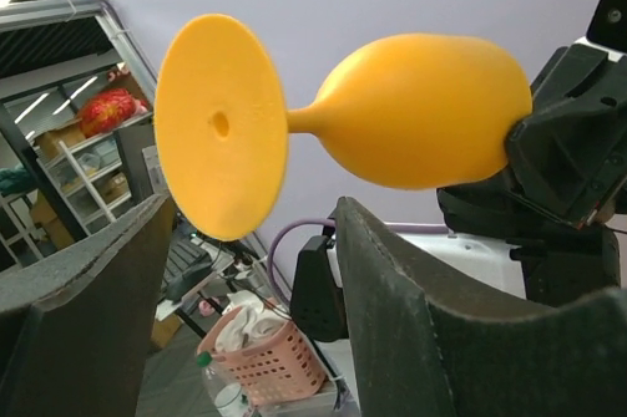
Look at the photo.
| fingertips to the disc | 36 mm |
